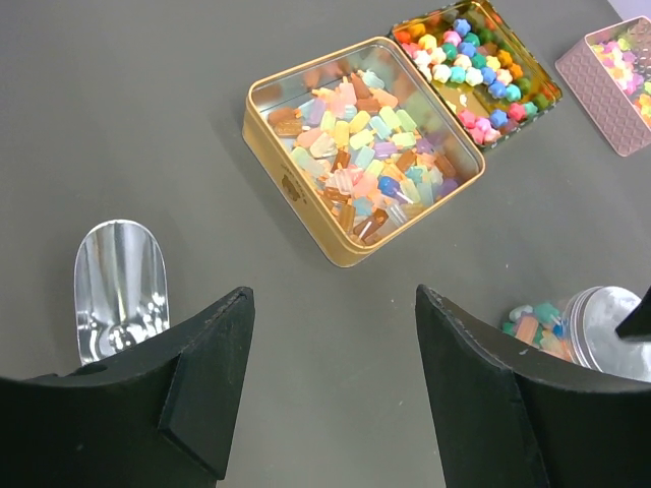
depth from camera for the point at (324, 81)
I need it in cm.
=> 42.9 cm.
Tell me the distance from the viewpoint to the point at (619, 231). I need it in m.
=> 0.508 m.
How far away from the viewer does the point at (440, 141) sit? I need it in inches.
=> 17.1 in.
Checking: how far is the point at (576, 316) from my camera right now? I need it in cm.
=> 31.9 cm.
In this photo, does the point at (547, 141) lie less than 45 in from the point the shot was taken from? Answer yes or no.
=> Yes.
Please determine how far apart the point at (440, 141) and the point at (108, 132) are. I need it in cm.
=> 33.2 cm.
